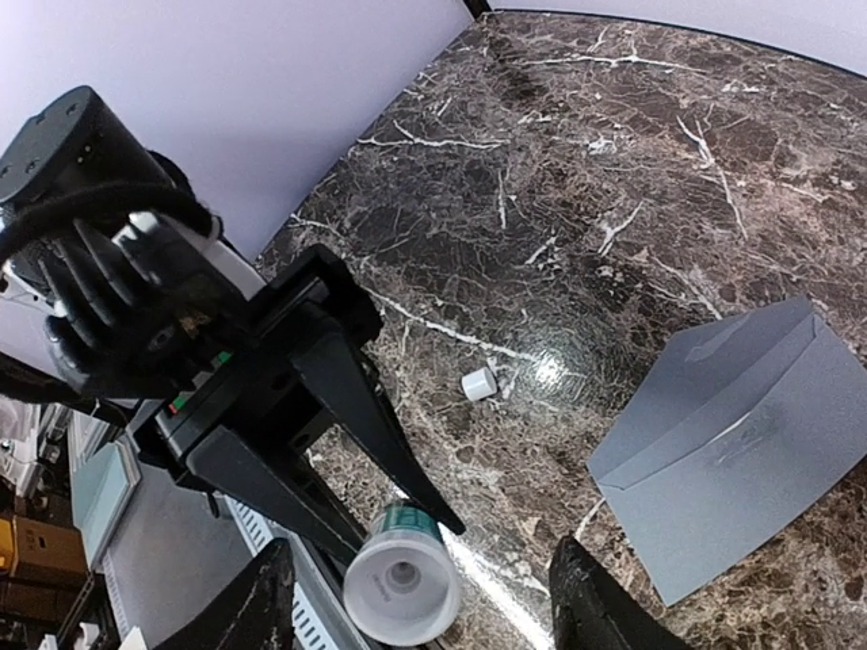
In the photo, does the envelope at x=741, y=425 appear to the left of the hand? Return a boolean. false
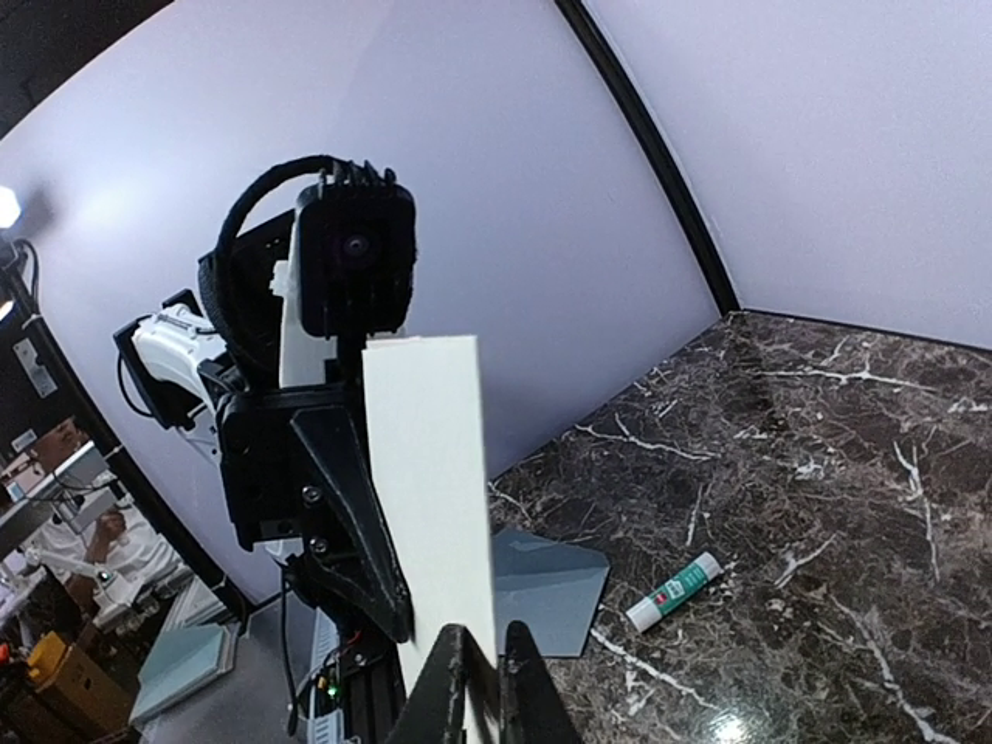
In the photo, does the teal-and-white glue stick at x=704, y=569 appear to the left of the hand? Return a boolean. false
